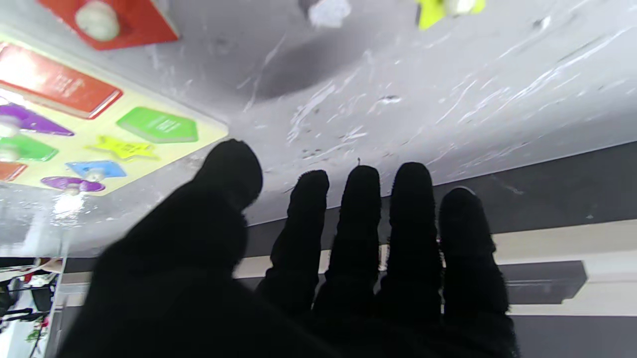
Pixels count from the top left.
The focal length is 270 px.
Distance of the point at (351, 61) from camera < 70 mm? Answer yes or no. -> no
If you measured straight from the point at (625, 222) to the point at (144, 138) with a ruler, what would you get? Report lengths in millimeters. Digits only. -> 487
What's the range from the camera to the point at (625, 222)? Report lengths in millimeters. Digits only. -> 295
